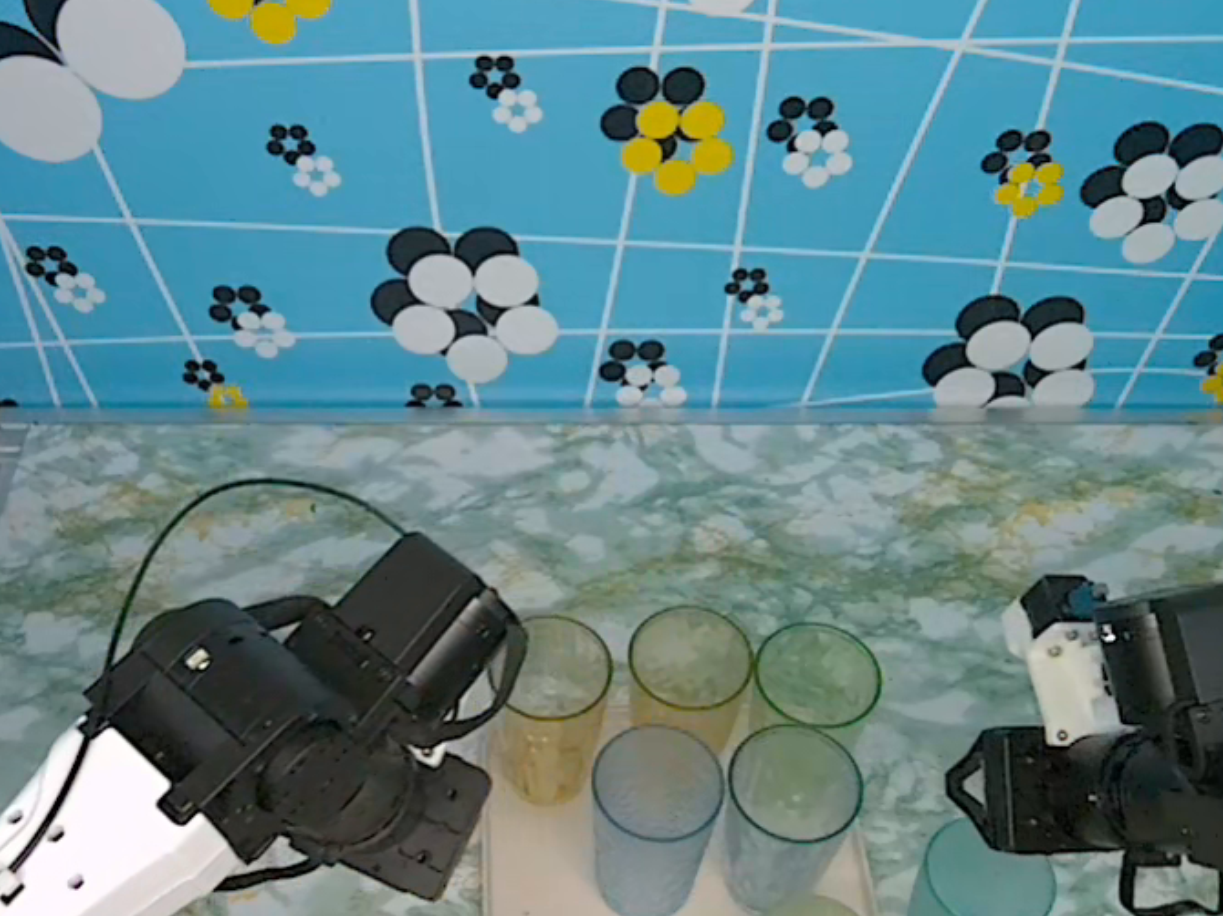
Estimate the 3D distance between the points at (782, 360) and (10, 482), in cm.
70.1
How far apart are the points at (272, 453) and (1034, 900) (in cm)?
73.5
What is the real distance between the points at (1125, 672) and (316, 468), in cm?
74.2
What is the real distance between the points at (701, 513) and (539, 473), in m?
0.148
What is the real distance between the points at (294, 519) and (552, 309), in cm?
29.2
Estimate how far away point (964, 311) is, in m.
1.189
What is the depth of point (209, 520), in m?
1.155
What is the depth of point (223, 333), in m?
1.207
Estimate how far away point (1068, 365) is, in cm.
123.0
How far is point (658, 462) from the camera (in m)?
1.205
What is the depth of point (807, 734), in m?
0.857
